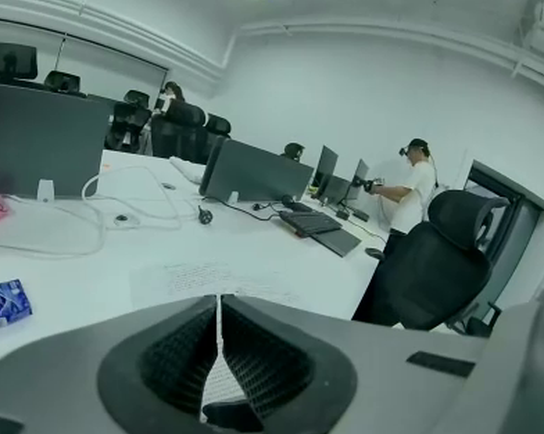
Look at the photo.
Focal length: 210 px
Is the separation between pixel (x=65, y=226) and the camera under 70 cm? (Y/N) Y.
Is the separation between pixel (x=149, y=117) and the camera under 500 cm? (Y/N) Y.
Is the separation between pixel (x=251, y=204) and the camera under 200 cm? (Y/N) Y.
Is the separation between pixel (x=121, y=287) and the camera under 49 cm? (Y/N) Y.
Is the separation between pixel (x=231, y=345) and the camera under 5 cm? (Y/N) N.
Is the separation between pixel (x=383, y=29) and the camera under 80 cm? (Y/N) N.
